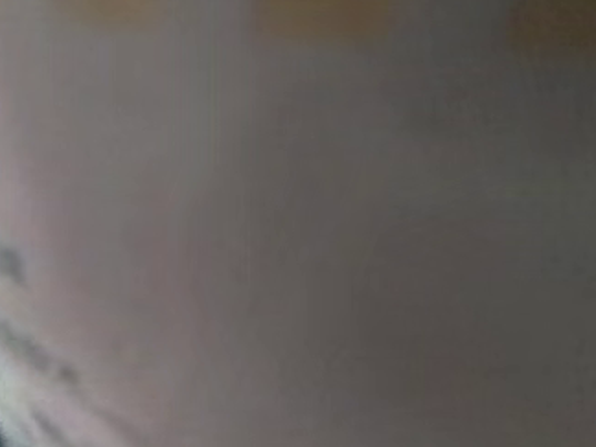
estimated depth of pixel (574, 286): 0.04 meters
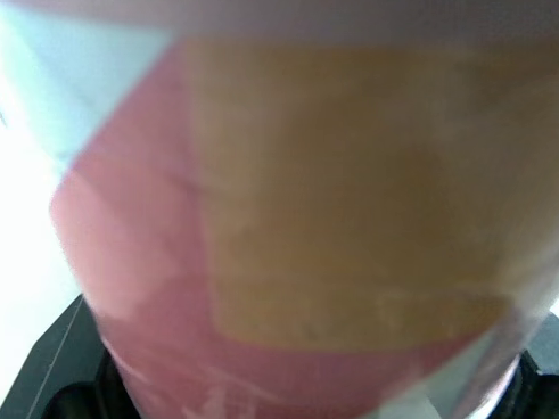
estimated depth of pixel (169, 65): 0.05 meters
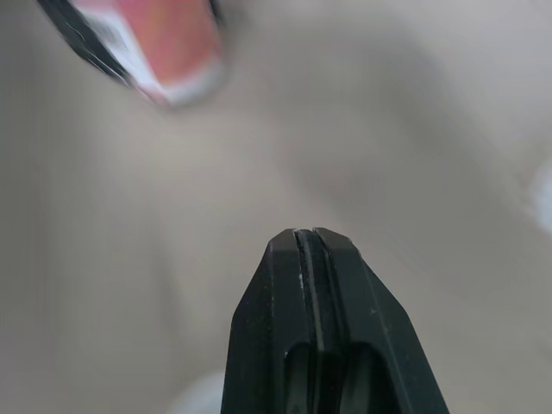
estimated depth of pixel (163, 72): 0.17 meters
